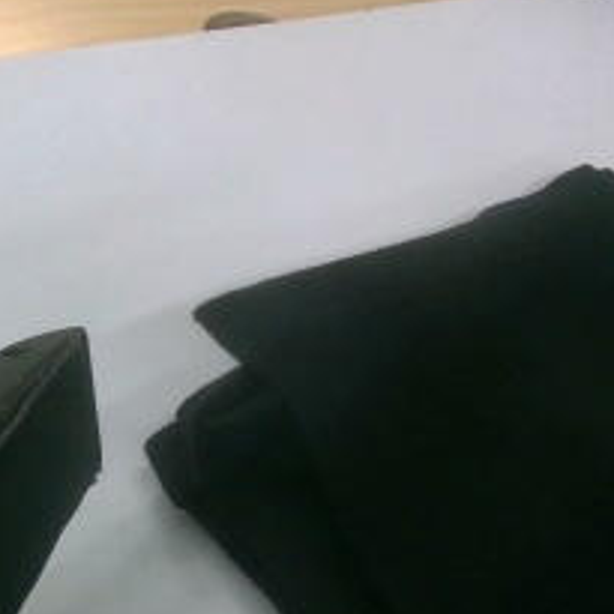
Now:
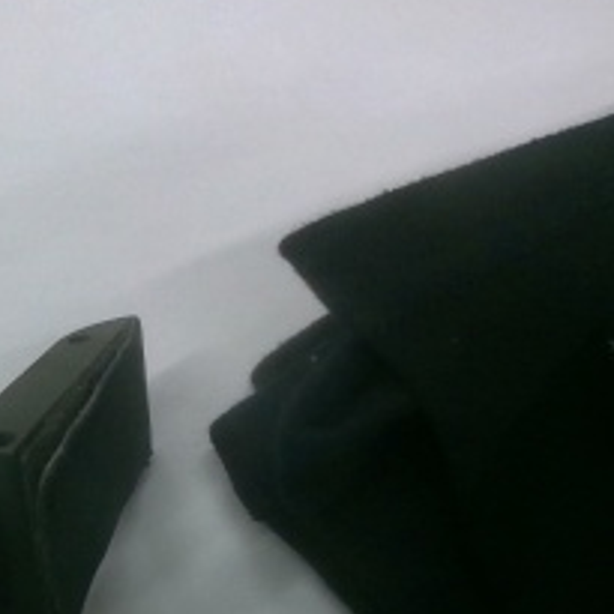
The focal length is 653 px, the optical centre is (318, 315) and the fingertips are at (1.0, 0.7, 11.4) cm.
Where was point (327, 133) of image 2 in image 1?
[237, 228]
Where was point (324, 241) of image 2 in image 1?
[230, 310]
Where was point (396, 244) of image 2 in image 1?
[284, 315]
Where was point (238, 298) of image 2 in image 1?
[164, 352]
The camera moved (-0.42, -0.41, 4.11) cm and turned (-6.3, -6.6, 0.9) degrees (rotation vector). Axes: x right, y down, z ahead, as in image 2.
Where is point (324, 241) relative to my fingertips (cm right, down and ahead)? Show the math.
In image 1: (230, 310)
Lens distortion: small
With the camera's turn undone = (230, 310) rotated by (6.3, 6.6, -0.9) degrees = (305, 239)
Disparity in x = 305 - 324 = -19 px
Pixels from centre = 305 - 318 = -13 px
Depth = (focal length * move right - pixels from centre * move ahead) / disparity = (653 * (-0.42) - (-13) * 4.11) / (-19) = (-274.26 - (-53.43)) / (-19) = -220.83 / (-19) = 11.6 cm
Right of the camera = (x - centre x) * depth / focal length = (324 - 318) * 11.6 / 653 = 0.1 cm
Down from the camera = (y - centre y) * depth / focal length = (241 - 315) * 11.6 / 653 = -1.3 cm
From the fingertips = (right, down, depth) - fingertips = (0.1, -1.3, 11.6) - (1.0, 0.7, 11.4) = (-0.9, -2.0, 0.2) cm
Between the fingers? no
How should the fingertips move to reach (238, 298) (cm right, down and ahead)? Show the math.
In image 1: (164, 352)
Lens distortion: small, but the shift is too small to rely on once the turn is undone
Depth: about 12.2 cm
Right of the camera = (x - centre x) * depth / focal length = (238 - 318) * 12.2 / 653 = -1.5 cm
Down from the camera = (y - centre y) * depth / focal length = (298 - 315) * 12.2 / 653 = -0.3 cm
From the fingertips = (right, down, depth) - fingertips = (-1.5, -0.3, 12.2) - (1.0, 0.7, 11.4) = (-2.5, -1.0, 0.8) cm
Between the fingers? maybe
